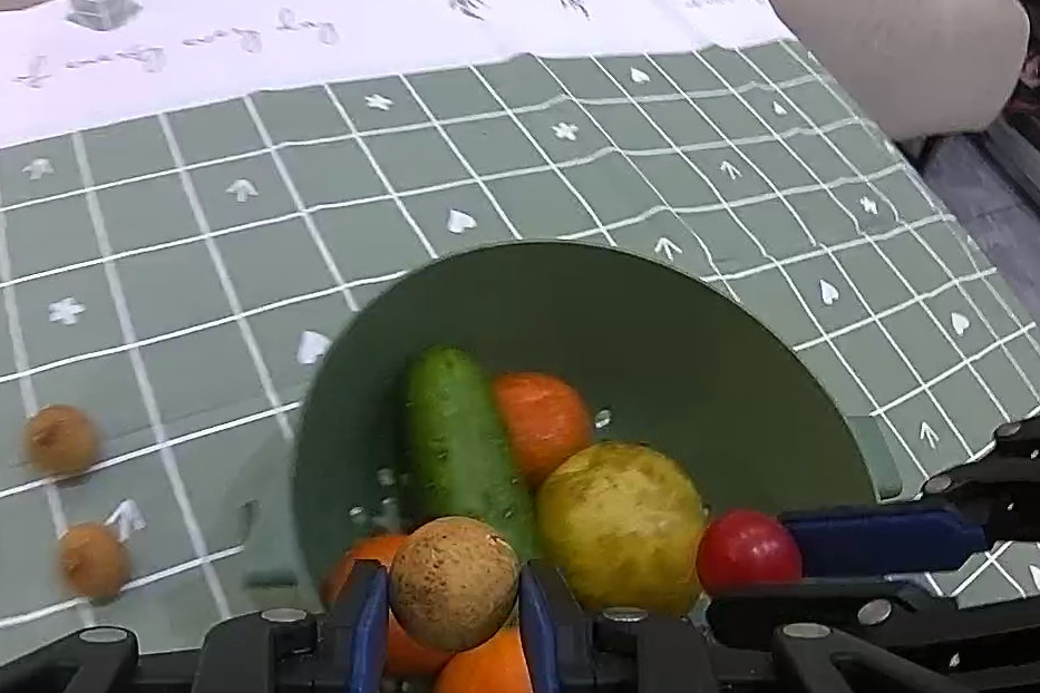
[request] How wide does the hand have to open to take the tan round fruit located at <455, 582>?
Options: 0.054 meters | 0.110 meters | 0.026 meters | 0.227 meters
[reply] 0.026 meters
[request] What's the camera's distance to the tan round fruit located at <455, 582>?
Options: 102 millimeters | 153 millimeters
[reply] 153 millimeters
